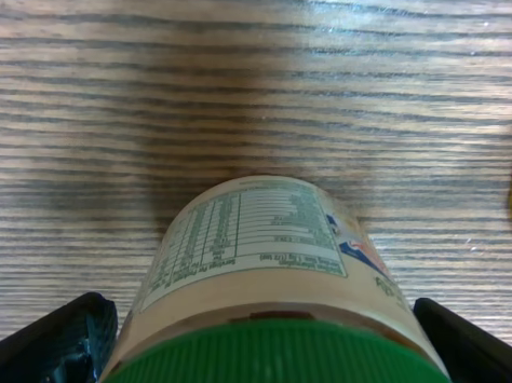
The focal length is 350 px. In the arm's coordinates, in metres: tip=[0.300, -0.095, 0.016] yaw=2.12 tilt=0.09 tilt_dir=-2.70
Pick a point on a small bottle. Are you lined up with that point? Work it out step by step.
Small bottle: pixel (257, 254)
Where the gripper would land: (254, 262)
Error right in the image ≈ 0.001 m
Error up in the image ≈ 0.029 m
Image right, in the arm's axes = (cos(yaw), sin(yaw)) = (cos(2.12), sin(2.12)) = (-0.522, 0.853)
Image up, in the arm's axes = (-sin(yaw), cos(yaw)) = (-0.853, -0.522)
Move = error right × image right + error up × image up = 0.001 × (-0.522, 0.853) + 0.029 × (-0.853, -0.522) = (-0.025, -0.014) m
Goal = tip + move = (0.300, -0.095) + (-0.025, -0.014) = (0.275, -0.109) m
Length of the move = √((-0.025)² + (-0.014)²) = 0.029 m
Lined up (within 0.02 m)? 0.029 ≥ 0.02, so no
